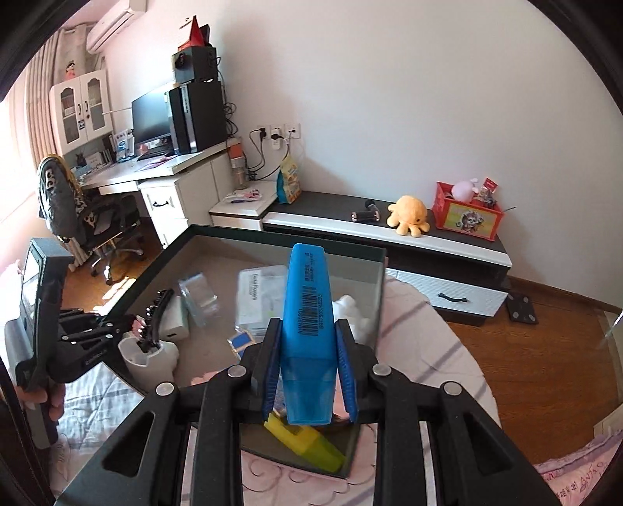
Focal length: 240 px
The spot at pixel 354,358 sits 0.08 m from the camera.
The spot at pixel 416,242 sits 0.91 m from the camera.
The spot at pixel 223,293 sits 0.30 m from the camera.
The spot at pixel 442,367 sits 0.20 m from the camera.
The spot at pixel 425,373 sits 0.20 m from the camera.
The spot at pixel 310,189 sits 1.32 m from the camera.
